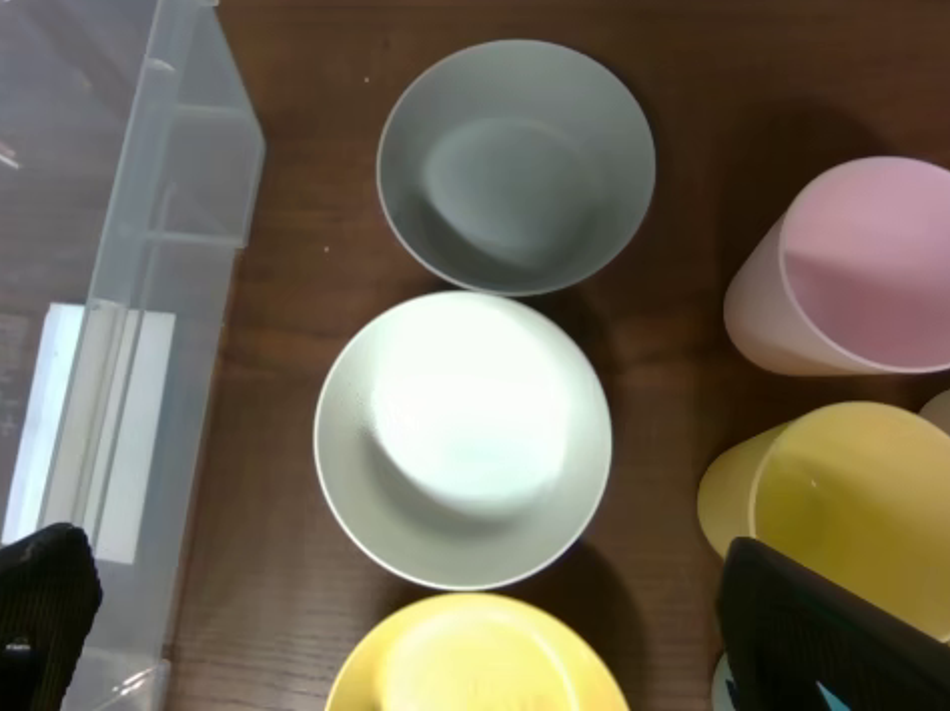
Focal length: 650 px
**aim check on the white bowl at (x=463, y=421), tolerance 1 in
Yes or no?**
No

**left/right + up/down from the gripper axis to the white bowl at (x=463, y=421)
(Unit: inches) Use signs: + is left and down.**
[-1.2, 3.4]

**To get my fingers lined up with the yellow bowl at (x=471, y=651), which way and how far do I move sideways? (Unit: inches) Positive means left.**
-1.3

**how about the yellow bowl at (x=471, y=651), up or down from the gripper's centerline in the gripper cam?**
down

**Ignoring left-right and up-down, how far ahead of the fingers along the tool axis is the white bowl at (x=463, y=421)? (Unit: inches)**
7.5

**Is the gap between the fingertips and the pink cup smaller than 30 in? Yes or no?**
Yes

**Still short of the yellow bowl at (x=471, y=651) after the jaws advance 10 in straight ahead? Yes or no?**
No

